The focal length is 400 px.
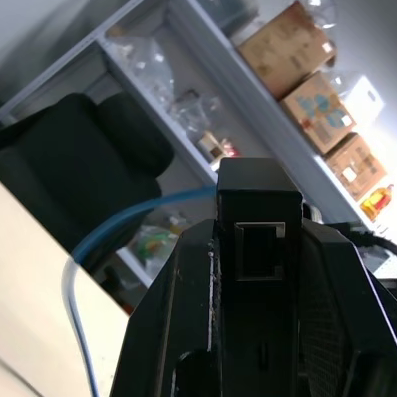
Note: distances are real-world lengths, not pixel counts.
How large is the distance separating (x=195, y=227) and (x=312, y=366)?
0.039m

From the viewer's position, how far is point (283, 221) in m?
0.090

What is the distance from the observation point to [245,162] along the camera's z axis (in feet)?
0.393

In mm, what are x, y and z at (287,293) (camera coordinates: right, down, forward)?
(21, 23, 93)

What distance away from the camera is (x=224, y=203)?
0.298ft

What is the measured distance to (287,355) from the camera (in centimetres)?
9.7

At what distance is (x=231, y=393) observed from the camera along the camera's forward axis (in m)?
0.101

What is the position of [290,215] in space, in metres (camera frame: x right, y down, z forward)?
(0.021, 0.004, 0.090)

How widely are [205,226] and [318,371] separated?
0.126ft

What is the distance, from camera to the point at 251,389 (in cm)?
10.1

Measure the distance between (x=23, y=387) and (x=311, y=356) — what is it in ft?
1.021

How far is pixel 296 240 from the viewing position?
0.091 metres

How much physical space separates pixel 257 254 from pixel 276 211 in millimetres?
11

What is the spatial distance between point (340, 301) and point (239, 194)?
3.5cm

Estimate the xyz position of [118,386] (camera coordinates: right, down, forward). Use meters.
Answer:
(-0.012, 0.027, 0.057)

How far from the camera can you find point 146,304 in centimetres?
6.9

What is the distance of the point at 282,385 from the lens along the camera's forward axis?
0.100m
